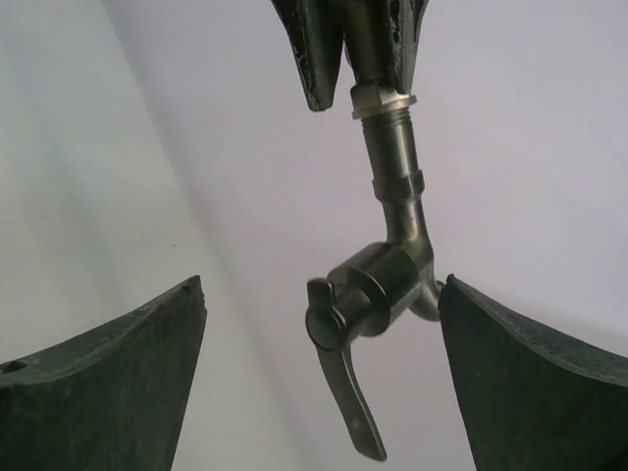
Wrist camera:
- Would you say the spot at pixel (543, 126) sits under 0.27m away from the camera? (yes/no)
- no
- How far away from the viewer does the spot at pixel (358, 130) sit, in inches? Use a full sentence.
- The spot at pixel (358, 130) appears at a camera distance of 29.2in.
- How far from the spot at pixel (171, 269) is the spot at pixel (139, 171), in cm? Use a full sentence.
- In the real scene, the spot at pixel (139, 171) and the spot at pixel (171, 269) are separated by 16.0cm, point to point.
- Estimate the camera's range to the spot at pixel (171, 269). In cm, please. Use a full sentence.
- Measured from the camera, the spot at pixel (171, 269) is 62.0cm away.
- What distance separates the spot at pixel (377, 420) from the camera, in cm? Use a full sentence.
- The spot at pixel (377, 420) appears at a camera distance of 76.4cm.
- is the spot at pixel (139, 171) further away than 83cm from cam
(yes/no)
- no
